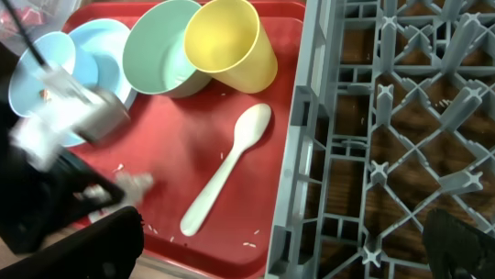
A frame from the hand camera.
the spoon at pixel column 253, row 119 offset from the gripper tips along pointing direction ... 210mm.
remaining stroke from the gripper tips to the yellow cup ... 239mm.
the yellow cup left-right relation to gripper ... Left.
required lateral move for the red tray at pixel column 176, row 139 ... Left.
L/R offset from the fingertips to the spoon ... Left: 32mm.
wrist image vertical delta from the tool axis to the yellow cup ... Up: 7mm.
